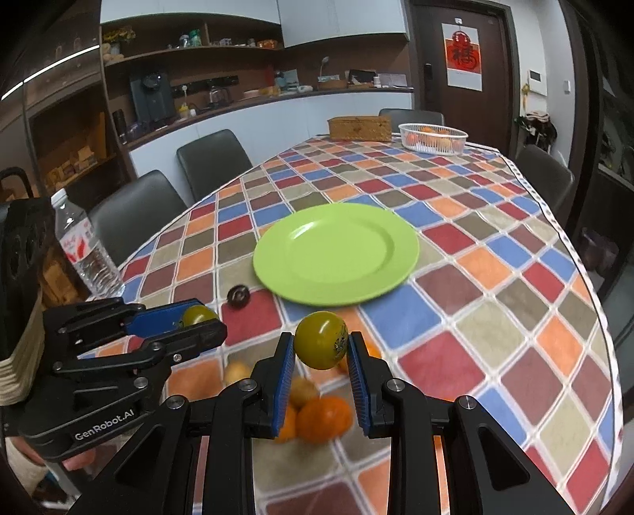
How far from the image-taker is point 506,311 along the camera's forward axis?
0.219 metres

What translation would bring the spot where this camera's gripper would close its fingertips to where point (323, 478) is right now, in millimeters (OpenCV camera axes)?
(1, 117, 6)

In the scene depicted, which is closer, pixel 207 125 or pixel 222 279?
pixel 222 279

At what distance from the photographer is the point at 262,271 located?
295 millimetres

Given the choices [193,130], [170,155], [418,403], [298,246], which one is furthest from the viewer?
[193,130]

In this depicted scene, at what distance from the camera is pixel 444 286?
0.863 ft

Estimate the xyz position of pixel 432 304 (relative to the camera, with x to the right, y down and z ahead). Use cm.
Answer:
(12.2, 3.5, 24.6)

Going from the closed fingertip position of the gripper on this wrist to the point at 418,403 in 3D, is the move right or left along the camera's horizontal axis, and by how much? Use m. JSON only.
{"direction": "right", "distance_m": 0.031}

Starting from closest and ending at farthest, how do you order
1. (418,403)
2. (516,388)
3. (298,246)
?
1. (418,403)
2. (516,388)
3. (298,246)

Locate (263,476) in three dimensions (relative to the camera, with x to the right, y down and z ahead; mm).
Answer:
(-45, 159, 137)

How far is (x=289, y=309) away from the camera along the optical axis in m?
0.268

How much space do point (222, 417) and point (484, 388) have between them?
213 millimetres

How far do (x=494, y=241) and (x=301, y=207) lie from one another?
0.350m

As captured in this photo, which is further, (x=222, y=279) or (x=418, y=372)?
(x=222, y=279)

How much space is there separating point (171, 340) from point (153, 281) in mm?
316

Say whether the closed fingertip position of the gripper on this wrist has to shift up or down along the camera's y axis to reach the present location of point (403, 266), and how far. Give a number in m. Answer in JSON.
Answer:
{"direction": "up", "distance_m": 0.044}

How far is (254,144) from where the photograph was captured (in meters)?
1.342

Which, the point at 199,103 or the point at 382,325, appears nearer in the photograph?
the point at 382,325

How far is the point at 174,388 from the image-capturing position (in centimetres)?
20.1

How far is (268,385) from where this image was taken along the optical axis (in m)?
0.079

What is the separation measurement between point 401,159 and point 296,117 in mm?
1413

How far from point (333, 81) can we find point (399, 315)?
7.036 feet

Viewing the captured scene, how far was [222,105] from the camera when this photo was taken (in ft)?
4.340

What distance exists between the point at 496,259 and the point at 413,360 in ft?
0.690

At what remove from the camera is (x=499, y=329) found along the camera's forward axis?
20.6 centimetres

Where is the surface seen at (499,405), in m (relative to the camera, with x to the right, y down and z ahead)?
(0.158, 0.117, 0.149)

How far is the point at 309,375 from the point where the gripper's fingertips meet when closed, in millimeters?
95
